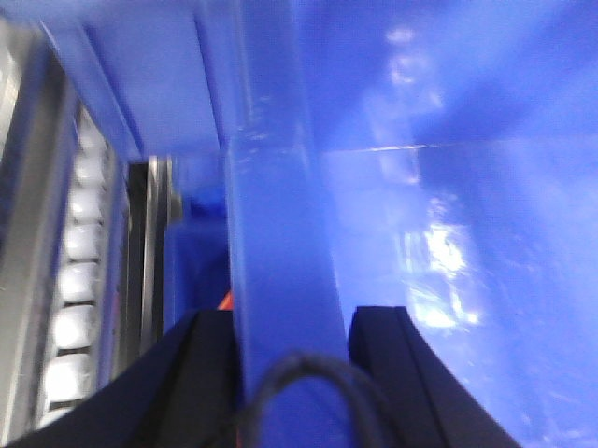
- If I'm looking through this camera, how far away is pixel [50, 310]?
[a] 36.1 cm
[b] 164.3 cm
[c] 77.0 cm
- a
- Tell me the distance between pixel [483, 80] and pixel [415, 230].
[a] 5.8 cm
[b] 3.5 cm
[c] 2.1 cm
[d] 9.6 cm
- d
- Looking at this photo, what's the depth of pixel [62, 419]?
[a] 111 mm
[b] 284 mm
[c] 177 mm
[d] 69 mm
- d
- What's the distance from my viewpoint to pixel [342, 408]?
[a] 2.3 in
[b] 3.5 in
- b
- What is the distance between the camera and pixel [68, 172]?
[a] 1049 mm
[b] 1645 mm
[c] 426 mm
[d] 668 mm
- c
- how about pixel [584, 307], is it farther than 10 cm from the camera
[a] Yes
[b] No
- a
